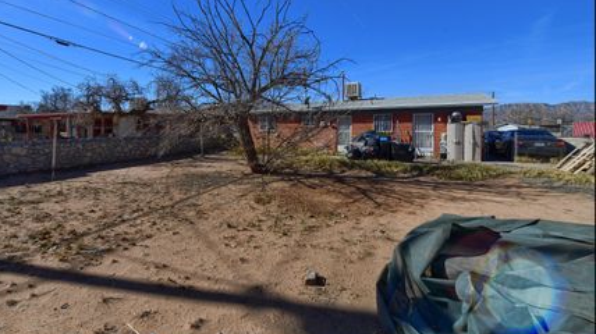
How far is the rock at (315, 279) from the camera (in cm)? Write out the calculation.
Opposite edges: (304, 279), (326, 279)
Physical size ≈ 19.8 cm
Size in the image = 326 - 304 = 22 px
Focal length ≈ 360 px
Depth = focal length · physical size / size in the image = 360 · 19.8 / 22 = 324.0 cm
